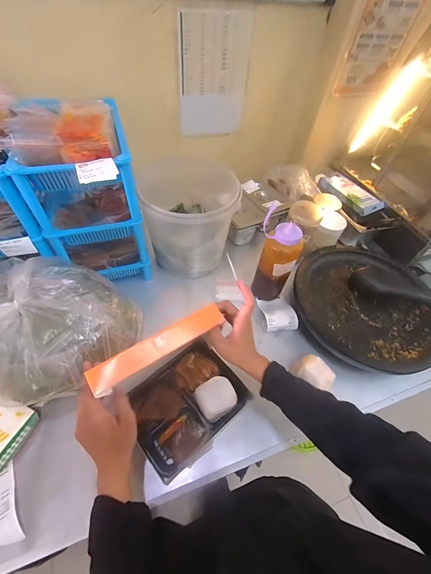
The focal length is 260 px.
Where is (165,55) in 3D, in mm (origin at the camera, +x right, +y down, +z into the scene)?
(-135, -623, 697)

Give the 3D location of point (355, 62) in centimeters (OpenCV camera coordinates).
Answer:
(41.7, -66.9, 77.0)

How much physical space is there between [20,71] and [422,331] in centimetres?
126.2

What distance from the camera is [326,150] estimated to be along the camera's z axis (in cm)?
94.4

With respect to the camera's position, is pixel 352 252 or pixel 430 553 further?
pixel 352 252

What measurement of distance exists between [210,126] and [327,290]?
64.6cm

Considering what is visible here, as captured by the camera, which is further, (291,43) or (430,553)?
(291,43)

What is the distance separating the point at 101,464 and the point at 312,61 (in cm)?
112.3

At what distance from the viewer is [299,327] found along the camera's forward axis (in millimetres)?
658

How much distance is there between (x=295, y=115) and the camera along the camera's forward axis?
35.19 inches

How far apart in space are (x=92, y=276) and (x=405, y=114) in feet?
3.128

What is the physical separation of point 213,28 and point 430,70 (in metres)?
0.577

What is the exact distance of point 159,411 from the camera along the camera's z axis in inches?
19.74

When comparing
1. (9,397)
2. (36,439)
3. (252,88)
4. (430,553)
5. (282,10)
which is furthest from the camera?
(252,88)

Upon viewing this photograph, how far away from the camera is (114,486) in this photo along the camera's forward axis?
338 mm

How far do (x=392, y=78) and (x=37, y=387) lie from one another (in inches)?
49.42

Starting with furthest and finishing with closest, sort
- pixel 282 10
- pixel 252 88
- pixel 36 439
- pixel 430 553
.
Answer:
pixel 252 88 → pixel 282 10 → pixel 36 439 → pixel 430 553

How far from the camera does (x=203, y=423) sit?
49.9 centimetres

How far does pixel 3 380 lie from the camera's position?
1.341 ft

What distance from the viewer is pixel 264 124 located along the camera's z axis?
0.903 meters

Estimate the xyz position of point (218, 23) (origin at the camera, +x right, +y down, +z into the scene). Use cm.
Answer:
(0.9, -68.5, 67.2)

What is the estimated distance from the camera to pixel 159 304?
69.8cm

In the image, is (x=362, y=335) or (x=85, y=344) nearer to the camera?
(x=85, y=344)
